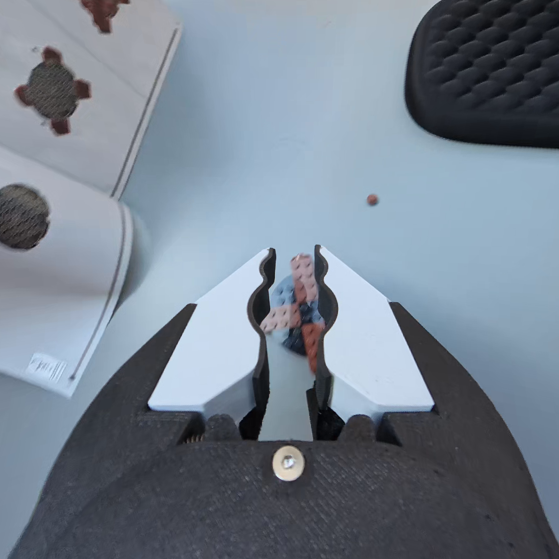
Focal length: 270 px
Operator: How far is it from the surface at column 398, row 415 over to the surface at column 195, row 350? Round it.
Robot: About 6 centimeters.
Operator: For this image, is the surface at column 303, row 220 less than 10 centimeters away from the camera?
Robot: No
Operator: The surface at column 365, row 52 and the surface at column 195, row 350: which is further from the camera?
Robot: That would be the surface at column 365, row 52.
Operator: does the surface at column 398, row 415 sit further than 10 centimeters away from the lens
Robot: No
Operator: Which is further into the scene, the surface at column 183, row 354 or the surface at column 509, row 161?
Robot: I think the surface at column 509, row 161.
Operator: The surface at column 509, row 161 is how far from the surface at column 303, row 220? Round it.
Robot: About 16 centimeters.
